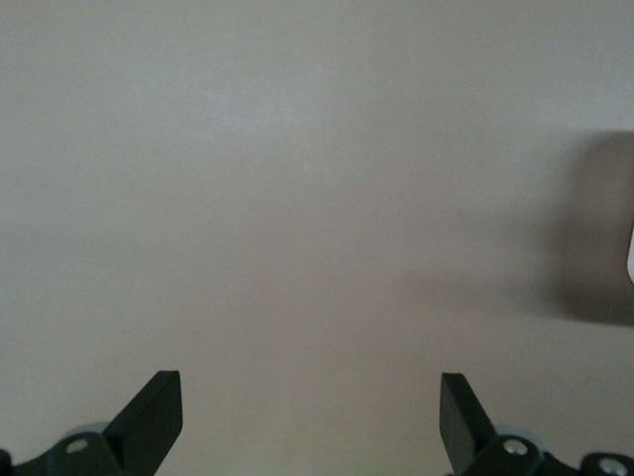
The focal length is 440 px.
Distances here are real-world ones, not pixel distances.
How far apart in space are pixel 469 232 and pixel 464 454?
496mm

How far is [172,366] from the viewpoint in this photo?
684mm

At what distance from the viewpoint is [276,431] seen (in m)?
0.68

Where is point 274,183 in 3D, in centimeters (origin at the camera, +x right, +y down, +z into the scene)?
(-5.7, -7.5, 61.1)

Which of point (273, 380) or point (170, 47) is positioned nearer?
point (170, 47)

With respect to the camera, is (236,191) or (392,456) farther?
(392,456)

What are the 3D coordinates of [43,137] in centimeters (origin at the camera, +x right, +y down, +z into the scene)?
(-39.2, -14.5, 64.6)

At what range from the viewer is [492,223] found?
0.58m

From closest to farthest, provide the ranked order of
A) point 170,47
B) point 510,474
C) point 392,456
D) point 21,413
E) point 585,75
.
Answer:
1. point 510,474
2. point 585,75
3. point 170,47
4. point 392,456
5. point 21,413

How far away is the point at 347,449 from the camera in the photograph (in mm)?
669

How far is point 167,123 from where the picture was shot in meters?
0.62

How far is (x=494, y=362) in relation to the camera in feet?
2.01

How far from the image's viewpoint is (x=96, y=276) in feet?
2.21

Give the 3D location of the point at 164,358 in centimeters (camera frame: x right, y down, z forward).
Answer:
(-23.1, 18.3, 68.4)

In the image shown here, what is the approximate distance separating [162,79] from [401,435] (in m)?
0.61

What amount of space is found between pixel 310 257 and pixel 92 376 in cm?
40.0

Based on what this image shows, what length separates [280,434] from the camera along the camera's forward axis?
26.78 inches

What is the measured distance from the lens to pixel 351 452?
66.9 centimetres

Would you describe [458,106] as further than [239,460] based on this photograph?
No

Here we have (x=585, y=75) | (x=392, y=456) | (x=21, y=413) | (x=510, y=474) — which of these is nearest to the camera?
(x=510, y=474)

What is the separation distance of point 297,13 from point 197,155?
0.761 ft

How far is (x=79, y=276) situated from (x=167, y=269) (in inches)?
5.59

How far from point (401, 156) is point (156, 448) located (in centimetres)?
50.1
